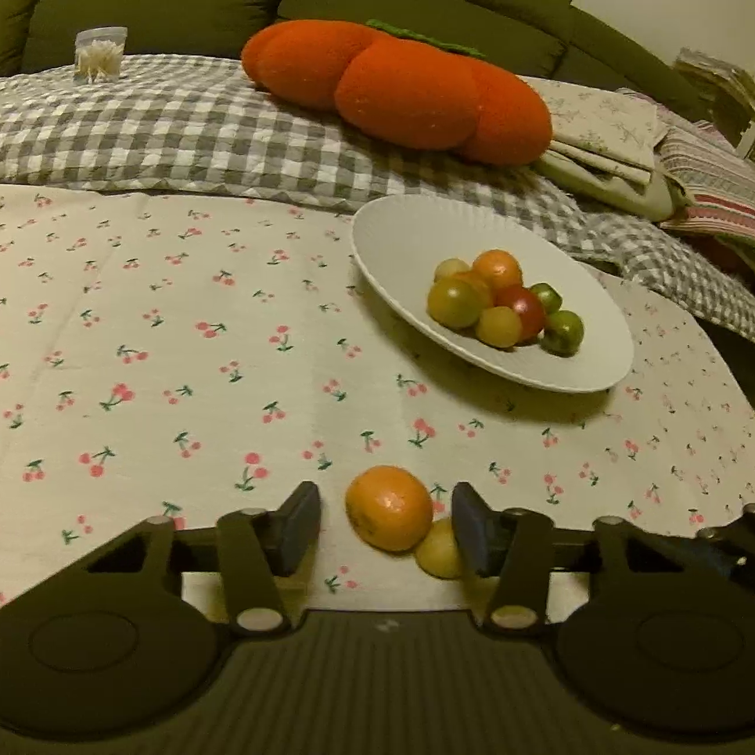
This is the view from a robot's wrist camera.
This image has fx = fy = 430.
<question>Determine whether the round orange fruit seen at (x=388, y=507) is wider than 0.05 meters. Reply YES or NO.</question>
<answer>NO.</answer>
<question>How far are the cherry-print counter seen at (x=159, y=360) and the round orange fruit seen at (x=388, y=507) from each other?</question>
<answer>Roughly 0.136 meters.</answer>
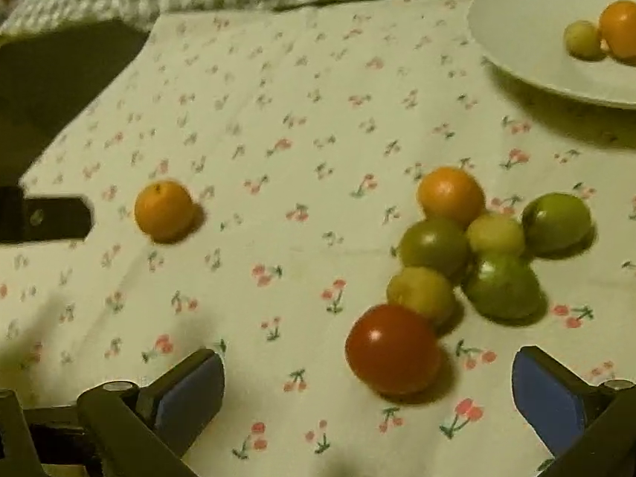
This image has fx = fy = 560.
<question>Determine whether the small orange seen at (x=450, y=193) is wider than 0.06 meters. Reply YES or NO.</question>
<answer>NO.</answer>
<question>How far are the yellow-green fruit seen at (x=583, y=38) and the small orange seen at (x=450, y=193) from each other?</question>
<answer>Roughly 0.184 meters.</answer>
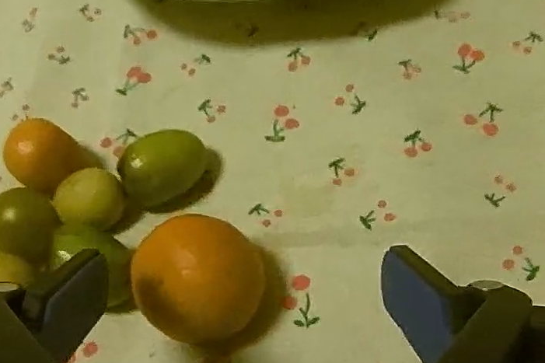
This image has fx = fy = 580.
<question>Determine whether the large orange seen at (x=197, y=277) is wider than 0.025 meters. Reply YES or NO.</question>
<answer>YES.</answer>
<question>How far are the small orange seen at (x=40, y=155) and the large orange seen at (x=197, y=277) from each other?</question>
<answer>Roughly 0.087 meters.</answer>
